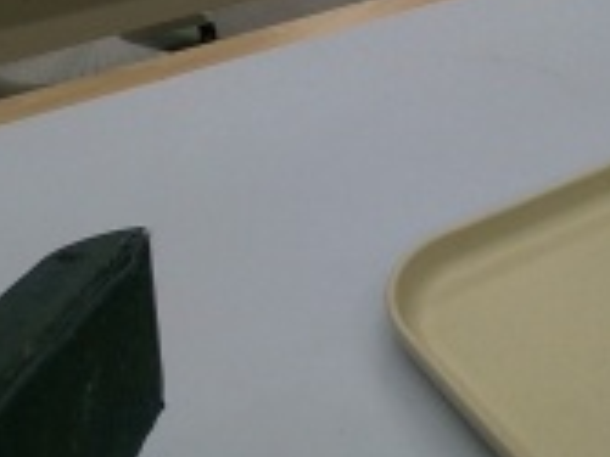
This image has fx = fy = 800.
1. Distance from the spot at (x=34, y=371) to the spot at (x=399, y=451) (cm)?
Roughly 14.6 cm.
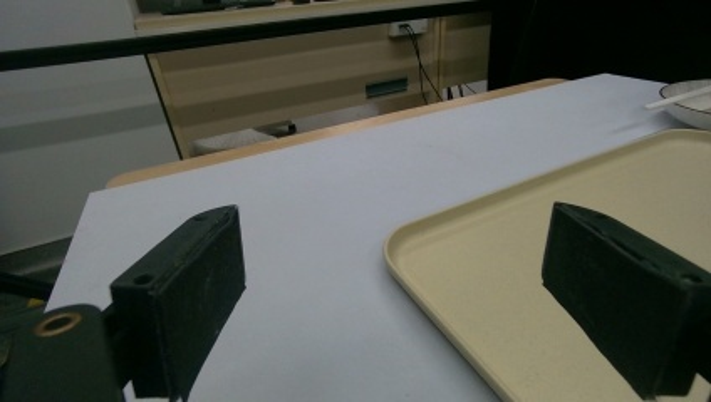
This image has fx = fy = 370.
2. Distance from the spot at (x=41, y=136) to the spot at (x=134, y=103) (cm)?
Roughly 28.4 cm.
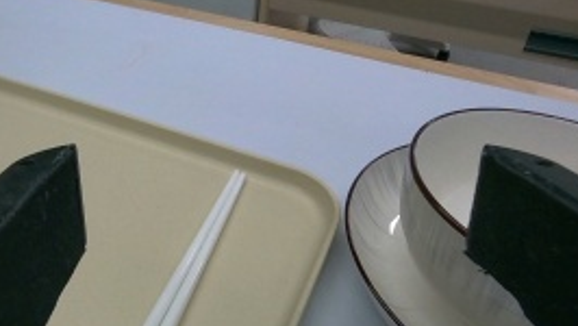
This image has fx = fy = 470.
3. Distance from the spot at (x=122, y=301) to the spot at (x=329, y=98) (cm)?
Roughly 23.6 cm.
